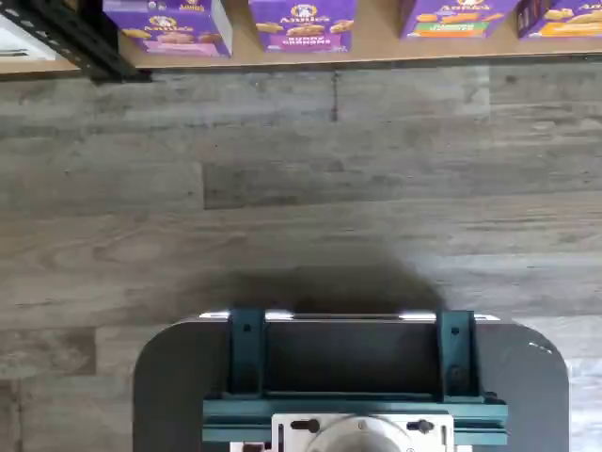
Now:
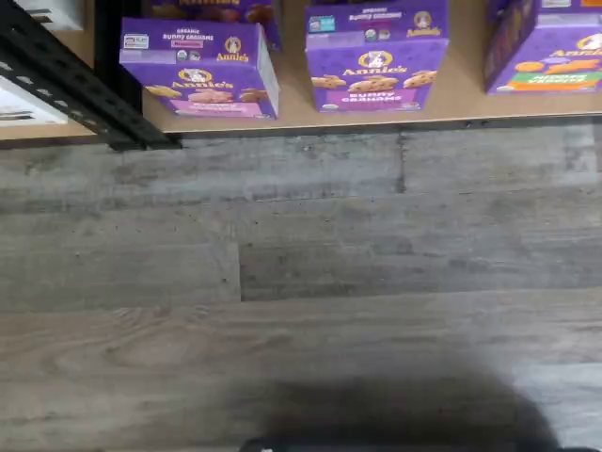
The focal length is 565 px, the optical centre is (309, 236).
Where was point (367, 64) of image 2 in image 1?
[298, 14]
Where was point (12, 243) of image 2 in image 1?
[11, 162]
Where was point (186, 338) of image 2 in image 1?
[160, 239]
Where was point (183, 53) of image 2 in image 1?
[153, 3]
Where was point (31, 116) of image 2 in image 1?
[26, 53]
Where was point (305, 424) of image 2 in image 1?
[256, 304]
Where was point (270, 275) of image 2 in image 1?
[228, 188]
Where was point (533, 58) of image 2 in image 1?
[428, 11]
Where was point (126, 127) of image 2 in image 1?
[106, 63]
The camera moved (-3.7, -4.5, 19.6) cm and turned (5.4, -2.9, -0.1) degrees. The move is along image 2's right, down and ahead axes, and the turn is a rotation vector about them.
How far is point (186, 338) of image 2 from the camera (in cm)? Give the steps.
In image 1: (160, 239)
Lens distortion: small
Without the rotation = (160, 239) rotated by (-5.4, 2.9, 0.1) degrees = (190, 292)
Disparity in y = 292 - 338 = -46 px
Pixels from centre = 292 - 236 = 56 px
Depth = (focal length * move down - pixels from centre * move ahead) / disparity = (565 * (-4.5) - 56 * 19.6) / (-46) = (-2542.5 - 1097.6) / (-46) = -3640.1 / (-46) = 79.1 cm
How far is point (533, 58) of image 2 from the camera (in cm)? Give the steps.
In image 1: (428, 11)
Lens distortion: small
Without the rotation = (428, 11) rotated by (-5.4, 2.9, 0.1) degrees = (454, 69)
Disparity in x = 454 - 533 = -79 px
Pixels from centre = 454 - 309 = 145 px
Depth = (focal length * move right - pixels from centre * move ahead) / disparity = (565 * (-3.7) - 145 * 19.6) / (-79) = (-2090.5 - 2842) / (-79) = -4932.5 / (-79) = 62.4 cm
